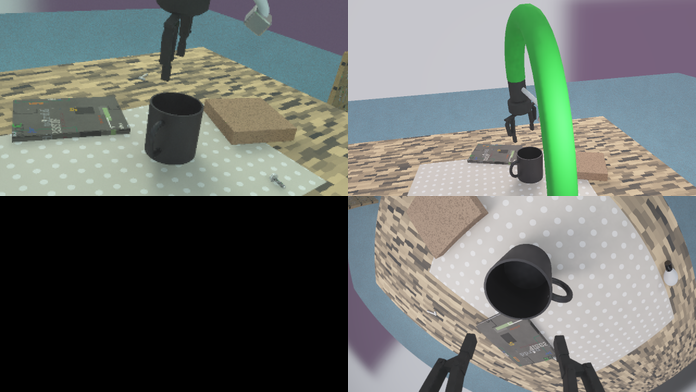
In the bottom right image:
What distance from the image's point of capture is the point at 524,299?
24.0 cm

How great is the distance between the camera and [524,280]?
264mm

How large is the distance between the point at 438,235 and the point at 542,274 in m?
0.21

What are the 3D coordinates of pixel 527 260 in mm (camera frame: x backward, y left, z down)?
(-157, -6, -38)

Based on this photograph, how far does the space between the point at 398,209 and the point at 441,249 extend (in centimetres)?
20.9

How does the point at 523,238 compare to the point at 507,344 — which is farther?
the point at 507,344

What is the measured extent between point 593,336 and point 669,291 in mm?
237

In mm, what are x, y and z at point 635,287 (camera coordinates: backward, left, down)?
(-228, -236, -14)

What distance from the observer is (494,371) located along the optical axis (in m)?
0.48

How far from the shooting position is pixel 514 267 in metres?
0.25

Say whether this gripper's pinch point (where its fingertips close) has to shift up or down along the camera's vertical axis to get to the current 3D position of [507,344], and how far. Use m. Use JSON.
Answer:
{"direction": "down", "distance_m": 0.093}

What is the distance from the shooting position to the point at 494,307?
197 millimetres

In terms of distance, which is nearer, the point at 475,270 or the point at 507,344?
the point at 475,270

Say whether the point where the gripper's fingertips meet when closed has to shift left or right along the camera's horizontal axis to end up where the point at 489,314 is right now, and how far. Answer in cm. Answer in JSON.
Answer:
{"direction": "left", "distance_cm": 7.2}

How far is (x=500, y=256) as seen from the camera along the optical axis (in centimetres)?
25.1

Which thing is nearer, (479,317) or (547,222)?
(547,222)

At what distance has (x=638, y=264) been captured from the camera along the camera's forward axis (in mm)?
205

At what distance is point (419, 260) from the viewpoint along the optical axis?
0.29m

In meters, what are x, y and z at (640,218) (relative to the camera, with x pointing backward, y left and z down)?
(-0.163, -0.210, -0.132)

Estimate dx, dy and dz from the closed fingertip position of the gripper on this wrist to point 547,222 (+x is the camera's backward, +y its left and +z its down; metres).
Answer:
(-0.079, -0.049, -0.159)

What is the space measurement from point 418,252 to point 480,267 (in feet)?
0.58

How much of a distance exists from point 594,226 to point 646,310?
24.2 centimetres

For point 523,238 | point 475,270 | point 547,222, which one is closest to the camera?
point 547,222

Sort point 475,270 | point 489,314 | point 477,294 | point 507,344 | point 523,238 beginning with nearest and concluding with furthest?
1. point 523,238
2. point 475,270
3. point 477,294
4. point 489,314
5. point 507,344

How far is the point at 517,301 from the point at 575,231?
0.15 meters

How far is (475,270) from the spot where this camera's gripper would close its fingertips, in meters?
0.19

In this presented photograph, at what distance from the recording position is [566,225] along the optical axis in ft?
0.67
